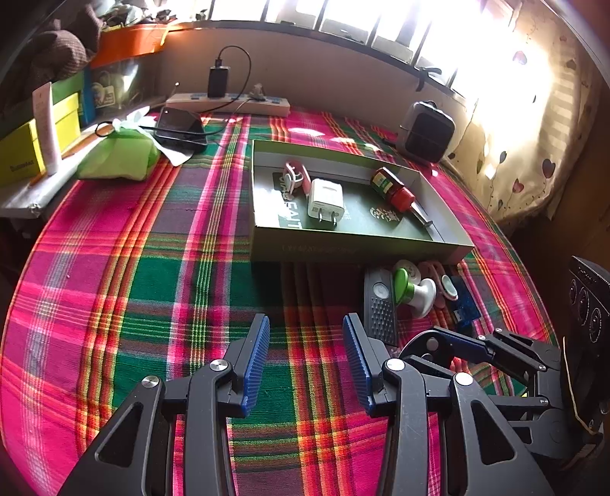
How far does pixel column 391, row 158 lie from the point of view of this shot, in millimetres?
404
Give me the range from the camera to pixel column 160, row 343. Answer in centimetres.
12.0
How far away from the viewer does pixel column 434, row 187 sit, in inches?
15.1
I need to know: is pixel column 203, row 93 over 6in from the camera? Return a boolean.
true
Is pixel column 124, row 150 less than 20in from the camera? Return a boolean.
true
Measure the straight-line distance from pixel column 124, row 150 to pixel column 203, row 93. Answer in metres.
0.324
